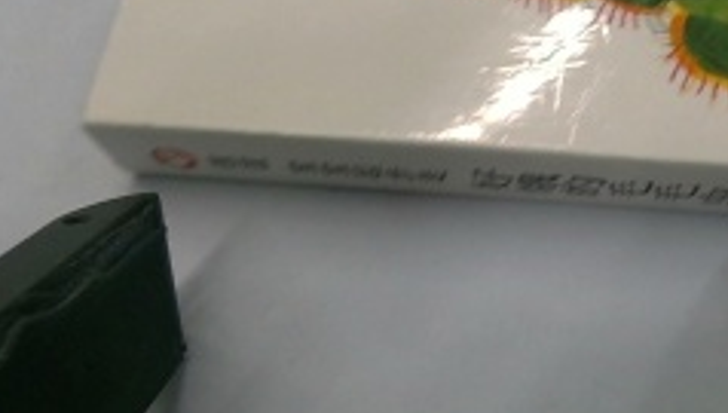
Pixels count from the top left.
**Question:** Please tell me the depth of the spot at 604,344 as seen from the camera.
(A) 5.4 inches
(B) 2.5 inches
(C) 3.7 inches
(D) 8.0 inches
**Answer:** C

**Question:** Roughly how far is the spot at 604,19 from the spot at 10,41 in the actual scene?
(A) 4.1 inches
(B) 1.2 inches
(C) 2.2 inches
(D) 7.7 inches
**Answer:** A

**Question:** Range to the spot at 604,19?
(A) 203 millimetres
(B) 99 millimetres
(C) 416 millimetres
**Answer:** B

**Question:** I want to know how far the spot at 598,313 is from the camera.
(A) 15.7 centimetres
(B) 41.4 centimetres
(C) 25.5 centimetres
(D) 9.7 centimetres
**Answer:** D

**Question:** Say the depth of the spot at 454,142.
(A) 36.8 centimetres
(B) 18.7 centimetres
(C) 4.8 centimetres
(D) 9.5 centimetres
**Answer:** D

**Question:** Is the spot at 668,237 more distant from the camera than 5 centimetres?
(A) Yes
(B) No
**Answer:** A

